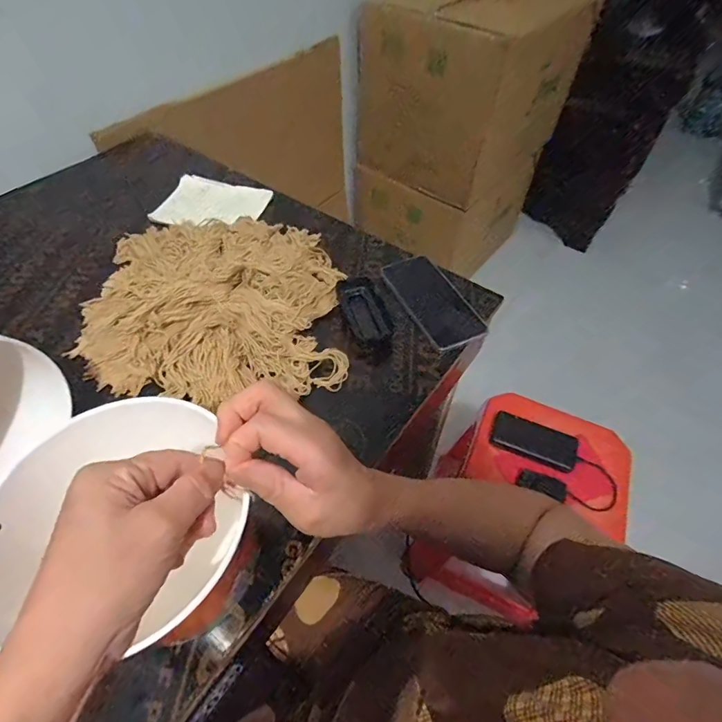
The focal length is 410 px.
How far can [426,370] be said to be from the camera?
1.643ft

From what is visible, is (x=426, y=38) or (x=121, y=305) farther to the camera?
(x=426, y=38)

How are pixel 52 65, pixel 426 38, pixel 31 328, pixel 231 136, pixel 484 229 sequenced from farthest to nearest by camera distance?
pixel 484 229 → pixel 426 38 → pixel 52 65 → pixel 231 136 → pixel 31 328

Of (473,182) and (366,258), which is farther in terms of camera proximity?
(473,182)

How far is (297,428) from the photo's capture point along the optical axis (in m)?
0.265

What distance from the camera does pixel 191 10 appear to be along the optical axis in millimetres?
805

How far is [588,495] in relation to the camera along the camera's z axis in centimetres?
75.5

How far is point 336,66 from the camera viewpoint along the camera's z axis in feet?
3.901

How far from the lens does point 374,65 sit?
113.8 cm

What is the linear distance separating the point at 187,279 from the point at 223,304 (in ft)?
0.199

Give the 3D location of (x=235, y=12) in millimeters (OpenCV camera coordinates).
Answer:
(-239, -665, 782)

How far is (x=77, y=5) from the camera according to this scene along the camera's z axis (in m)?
0.845

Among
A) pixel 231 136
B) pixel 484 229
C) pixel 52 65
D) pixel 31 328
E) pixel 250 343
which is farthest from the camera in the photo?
pixel 484 229

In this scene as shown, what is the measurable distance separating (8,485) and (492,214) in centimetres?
130.5

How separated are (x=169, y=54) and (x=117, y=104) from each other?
0.189 metres

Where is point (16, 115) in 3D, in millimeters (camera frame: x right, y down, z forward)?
(-804, -573, 958)

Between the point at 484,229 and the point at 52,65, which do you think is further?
the point at 484,229

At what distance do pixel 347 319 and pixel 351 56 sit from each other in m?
1.039

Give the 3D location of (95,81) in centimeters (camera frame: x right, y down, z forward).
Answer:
(-60.5, -63.6, 93.4)

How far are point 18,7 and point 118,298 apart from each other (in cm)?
82.7

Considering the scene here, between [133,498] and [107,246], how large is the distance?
21.50 inches

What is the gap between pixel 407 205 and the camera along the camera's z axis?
1.507 metres

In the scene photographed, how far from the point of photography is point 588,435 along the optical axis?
84.2 centimetres
